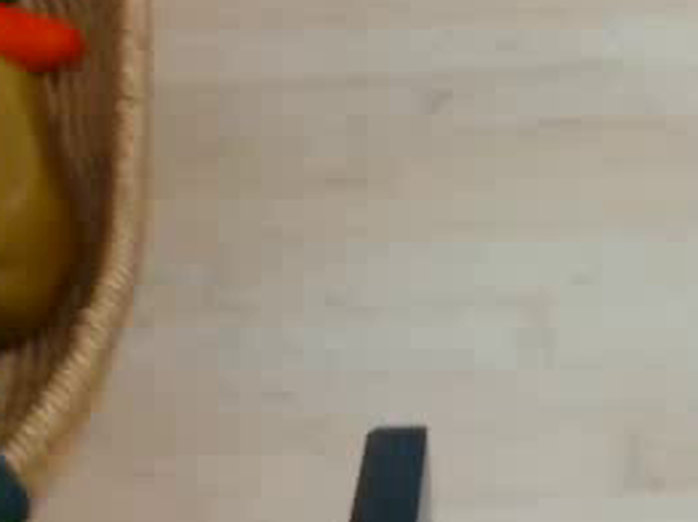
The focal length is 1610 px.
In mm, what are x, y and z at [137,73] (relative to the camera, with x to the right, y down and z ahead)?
(-62, -56, 489)

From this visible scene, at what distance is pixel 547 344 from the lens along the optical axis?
1.718 feet

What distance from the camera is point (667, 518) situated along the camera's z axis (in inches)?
19.23

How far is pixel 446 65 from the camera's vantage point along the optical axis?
0.589 metres

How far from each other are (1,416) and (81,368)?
78 mm

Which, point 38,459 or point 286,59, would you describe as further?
point 286,59

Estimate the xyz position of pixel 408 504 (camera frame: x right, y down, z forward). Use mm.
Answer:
(6, 24, 158)

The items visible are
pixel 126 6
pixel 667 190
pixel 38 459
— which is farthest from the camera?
pixel 667 190

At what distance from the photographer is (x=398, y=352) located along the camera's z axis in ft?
1.718

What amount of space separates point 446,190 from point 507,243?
30 millimetres

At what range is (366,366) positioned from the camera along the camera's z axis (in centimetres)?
52.1

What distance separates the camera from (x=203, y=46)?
1.955ft

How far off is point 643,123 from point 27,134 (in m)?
0.215

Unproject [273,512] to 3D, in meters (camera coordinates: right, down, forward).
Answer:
(-0.023, 0.077, 0.495)

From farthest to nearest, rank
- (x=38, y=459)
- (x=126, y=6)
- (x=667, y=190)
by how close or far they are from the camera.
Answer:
(x=667, y=190)
(x=126, y=6)
(x=38, y=459)

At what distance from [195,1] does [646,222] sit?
188 millimetres

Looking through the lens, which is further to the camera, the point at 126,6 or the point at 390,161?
the point at 390,161

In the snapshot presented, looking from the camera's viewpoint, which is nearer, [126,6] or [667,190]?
[126,6]

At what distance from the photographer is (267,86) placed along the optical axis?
585mm

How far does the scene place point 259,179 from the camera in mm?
563

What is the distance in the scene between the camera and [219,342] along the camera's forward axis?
52.8 cm

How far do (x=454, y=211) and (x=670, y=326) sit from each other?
85 mm

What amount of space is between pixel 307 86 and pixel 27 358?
14.5cm
